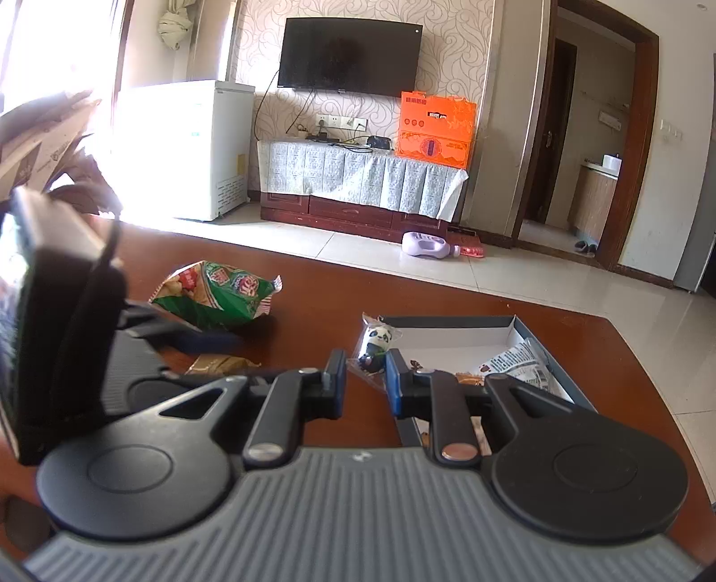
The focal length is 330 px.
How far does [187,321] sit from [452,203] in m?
1.66

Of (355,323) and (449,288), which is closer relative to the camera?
(355,323)

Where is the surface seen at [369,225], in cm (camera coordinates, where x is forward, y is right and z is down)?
(194.7, 4.2, -30.0)

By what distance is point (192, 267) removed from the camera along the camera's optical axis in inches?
12.53

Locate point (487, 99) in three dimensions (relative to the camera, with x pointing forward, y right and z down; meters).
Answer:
(1.838, 0.811, -1.152)

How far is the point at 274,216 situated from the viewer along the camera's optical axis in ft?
6.68

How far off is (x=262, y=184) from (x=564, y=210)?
311.0cm

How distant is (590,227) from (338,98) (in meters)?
2.58

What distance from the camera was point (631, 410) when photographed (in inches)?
10.61

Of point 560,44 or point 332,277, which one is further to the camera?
point 560,44

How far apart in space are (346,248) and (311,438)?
158.1 centimetres

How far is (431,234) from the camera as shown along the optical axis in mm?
1900

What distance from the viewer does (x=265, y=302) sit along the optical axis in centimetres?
34.9

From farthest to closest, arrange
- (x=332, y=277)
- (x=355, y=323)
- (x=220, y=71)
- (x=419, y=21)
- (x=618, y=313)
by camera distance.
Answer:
(x=220, y=71), (x=419, y=21), (x=618, y=313), (x=332, y=277), (x=355, y=323)

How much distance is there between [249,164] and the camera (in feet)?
7.38

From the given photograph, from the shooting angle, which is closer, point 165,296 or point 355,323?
point 165,296

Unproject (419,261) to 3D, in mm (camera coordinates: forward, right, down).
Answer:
(1756, 301, -78)

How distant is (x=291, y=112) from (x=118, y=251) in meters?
2.01

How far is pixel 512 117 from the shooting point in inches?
72.90

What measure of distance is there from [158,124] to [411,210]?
5.517 ft

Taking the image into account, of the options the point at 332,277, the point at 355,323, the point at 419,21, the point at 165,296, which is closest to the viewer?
the point at 165,296

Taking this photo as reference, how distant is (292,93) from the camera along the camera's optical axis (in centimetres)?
206.6

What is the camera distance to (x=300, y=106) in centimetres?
209.9
